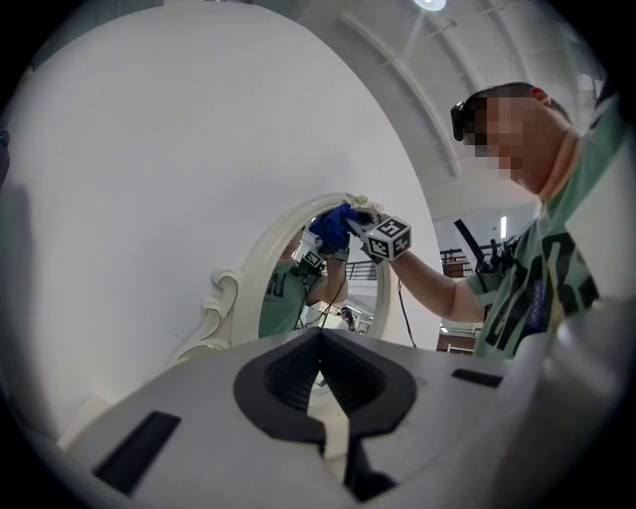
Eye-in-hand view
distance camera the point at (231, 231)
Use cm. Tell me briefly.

The point at (231, 231) is at a depth of 26.3 cm.

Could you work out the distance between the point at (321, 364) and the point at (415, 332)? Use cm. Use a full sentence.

The Euclidean distance from the point at (321, 364) to the point at (415, 332) measures 98.7 cm.

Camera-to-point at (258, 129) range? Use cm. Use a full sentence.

Along the camera's viewing axis, the point at (258, 129) is 31.5 cm out.

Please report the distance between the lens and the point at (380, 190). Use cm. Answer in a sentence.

The distance between the camera and the point at (380, 190) comes out to 65.2 cm.

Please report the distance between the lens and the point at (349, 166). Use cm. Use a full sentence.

Looking through the camera, the point at (349, 166) is about 52.0 cm away.

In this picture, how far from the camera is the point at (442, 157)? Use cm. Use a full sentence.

Along the camera's viewing axis, the point at (442, 157) is 327.1 cm out.

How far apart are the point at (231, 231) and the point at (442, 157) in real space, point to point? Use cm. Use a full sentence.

The actual distance between the point at (231, 231) and the point at (442, 157) is close to 571.8 cm.

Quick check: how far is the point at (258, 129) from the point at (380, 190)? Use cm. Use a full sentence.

The estimated distance from the point at (380, 190) to the point at (258, 129) is 56.4 cm.

